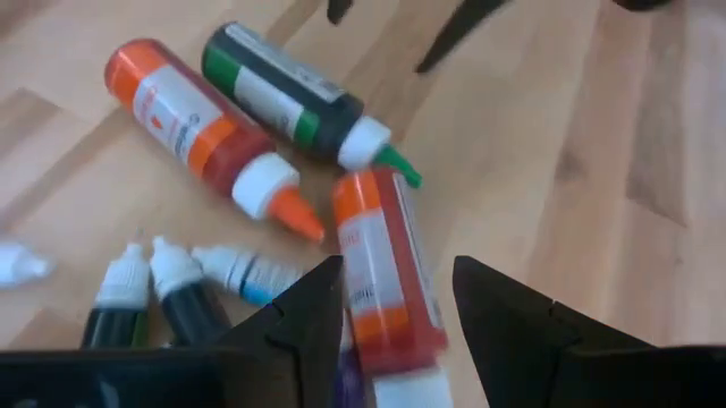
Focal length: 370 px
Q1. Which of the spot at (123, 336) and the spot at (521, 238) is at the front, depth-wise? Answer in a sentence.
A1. Looking at the spot at (123, 336) and the spot at (521, 238), the camera sits closer to the spot at (123, 336).

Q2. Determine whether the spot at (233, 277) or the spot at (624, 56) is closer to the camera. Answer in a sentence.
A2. For the spot at (233, 277) versus the spot at (624, 56), closer to the camera is the spot at (233, 277).

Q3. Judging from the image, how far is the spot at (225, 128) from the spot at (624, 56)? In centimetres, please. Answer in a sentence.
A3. The estimated distance from the spot at (624, 56) to the spot at (225, 128) is 29.0 centimeters.

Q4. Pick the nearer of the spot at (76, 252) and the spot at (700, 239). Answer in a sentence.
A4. Between the spot at (76, 252) and the spot at (700, 239), the lens is nearest to the spot at (76, 252).

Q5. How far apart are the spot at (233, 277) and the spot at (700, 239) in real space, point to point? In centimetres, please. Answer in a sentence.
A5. As the crow flies, the spot at (233, 277) to the spot at (700, 239) is 25.3 centimeters.

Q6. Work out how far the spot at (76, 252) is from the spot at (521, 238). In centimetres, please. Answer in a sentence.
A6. The spot at (76, 252) and the spot at (521, 238) are 20.3 centimeters apart.

